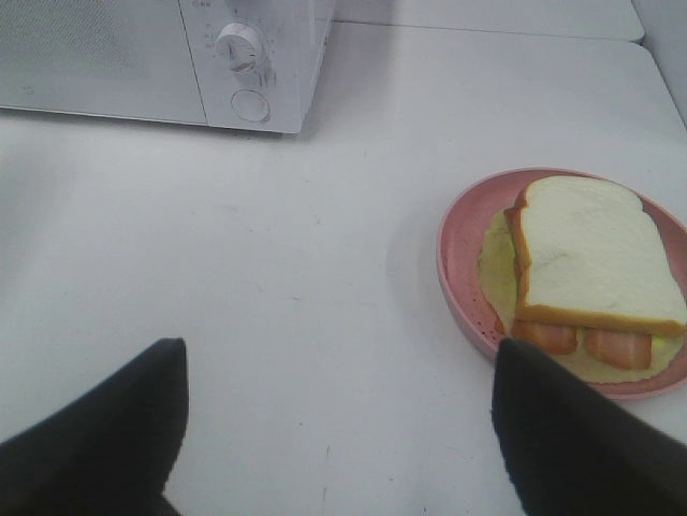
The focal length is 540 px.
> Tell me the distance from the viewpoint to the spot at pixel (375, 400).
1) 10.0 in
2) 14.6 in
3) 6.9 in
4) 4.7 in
2)
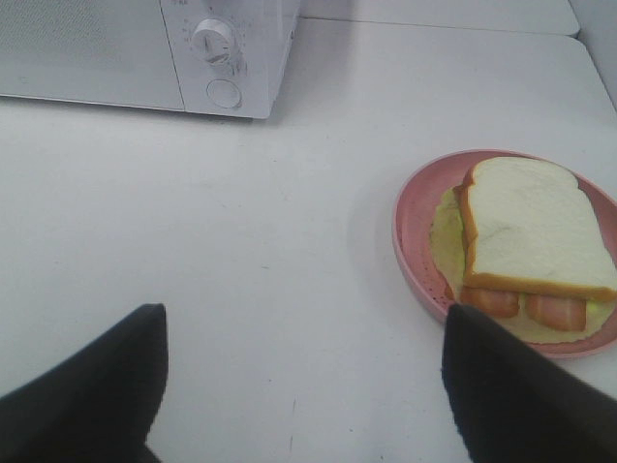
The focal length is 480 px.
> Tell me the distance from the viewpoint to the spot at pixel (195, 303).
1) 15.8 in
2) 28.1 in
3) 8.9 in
1)
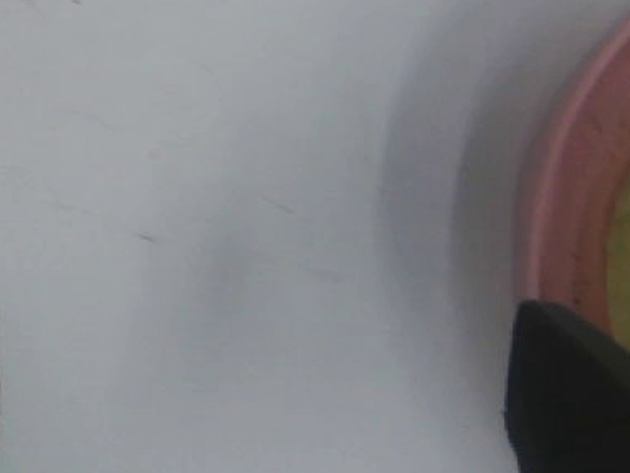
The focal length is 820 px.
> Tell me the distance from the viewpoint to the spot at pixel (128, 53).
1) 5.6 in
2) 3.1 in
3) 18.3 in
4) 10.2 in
4)
